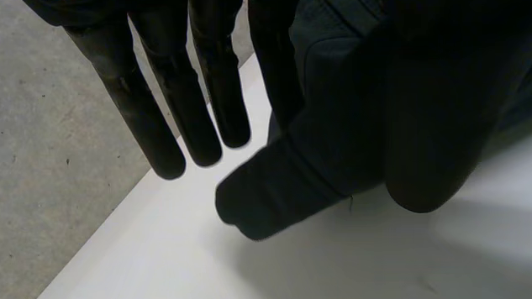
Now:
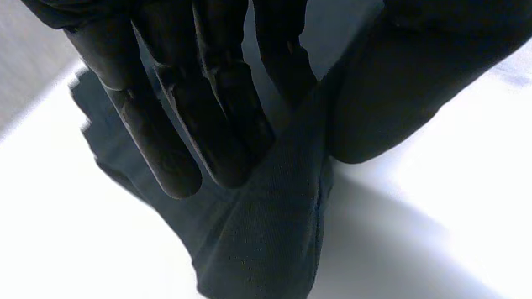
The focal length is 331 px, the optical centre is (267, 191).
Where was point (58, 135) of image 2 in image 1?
[123, 256]
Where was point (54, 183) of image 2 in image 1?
out of view
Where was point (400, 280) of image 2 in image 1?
out of view
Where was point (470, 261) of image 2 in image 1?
out of view
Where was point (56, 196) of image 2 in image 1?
out of view
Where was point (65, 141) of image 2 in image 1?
[131, 263]
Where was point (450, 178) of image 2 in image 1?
out of view
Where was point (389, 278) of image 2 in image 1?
out of view
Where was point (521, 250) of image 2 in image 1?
out of view
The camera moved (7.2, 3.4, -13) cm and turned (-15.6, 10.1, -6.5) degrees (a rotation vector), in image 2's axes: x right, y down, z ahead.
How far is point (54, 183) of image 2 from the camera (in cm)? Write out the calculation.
In image 1: out of view, so can't triangulate
Depth by eye ≈ 44.2 cm
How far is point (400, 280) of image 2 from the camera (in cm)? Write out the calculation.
In image 1: out of view, so can't triangulate
Depth by eye ≈ 24.5 cm
